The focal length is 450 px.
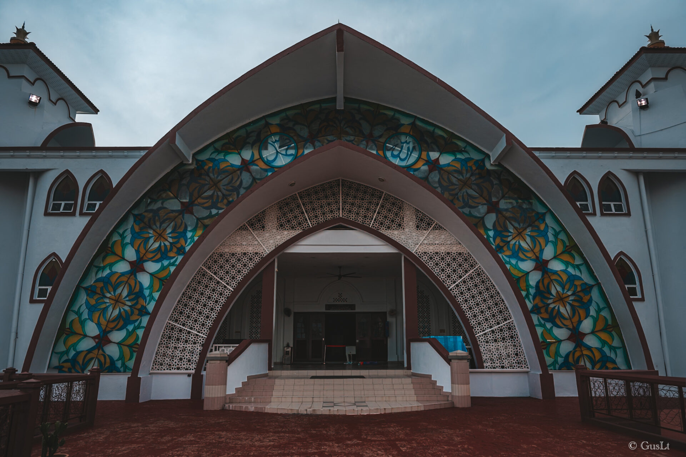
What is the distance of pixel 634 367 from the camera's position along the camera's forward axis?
856 centimetres

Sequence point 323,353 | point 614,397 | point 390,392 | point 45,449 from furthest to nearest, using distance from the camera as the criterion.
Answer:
point 323,353
point 390,392
point 614,397
point 45,449

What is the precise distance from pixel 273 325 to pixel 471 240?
14.6 feet

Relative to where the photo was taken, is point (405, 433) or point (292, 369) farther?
point (292, 369)

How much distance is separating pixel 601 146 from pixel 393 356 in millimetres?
7950

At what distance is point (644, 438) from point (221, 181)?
811 cm

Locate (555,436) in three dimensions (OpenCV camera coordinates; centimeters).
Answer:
(252, 247, 538)

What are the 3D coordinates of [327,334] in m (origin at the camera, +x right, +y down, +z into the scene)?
(-0.45, 3.14, 13.42)

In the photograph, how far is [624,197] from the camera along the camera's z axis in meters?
9.63

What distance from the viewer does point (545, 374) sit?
849 centimetres

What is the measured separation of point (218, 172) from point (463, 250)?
5.45 metres

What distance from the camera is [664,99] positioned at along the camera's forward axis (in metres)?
10.5

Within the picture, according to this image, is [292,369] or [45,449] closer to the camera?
[45,449]

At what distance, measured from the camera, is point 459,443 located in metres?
5.03

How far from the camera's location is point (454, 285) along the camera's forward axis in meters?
9.47

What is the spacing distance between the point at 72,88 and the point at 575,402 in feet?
41.9

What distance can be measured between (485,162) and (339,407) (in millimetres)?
5872

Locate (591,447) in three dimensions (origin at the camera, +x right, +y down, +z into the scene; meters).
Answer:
(2.65, 2.33, 4.84)

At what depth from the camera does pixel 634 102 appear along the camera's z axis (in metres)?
10.8

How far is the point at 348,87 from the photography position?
31.9ft

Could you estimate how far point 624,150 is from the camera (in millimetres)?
9602

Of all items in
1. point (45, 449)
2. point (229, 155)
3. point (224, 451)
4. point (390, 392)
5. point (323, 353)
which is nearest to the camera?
point (45, 449)

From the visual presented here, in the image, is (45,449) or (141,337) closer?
(45,449)
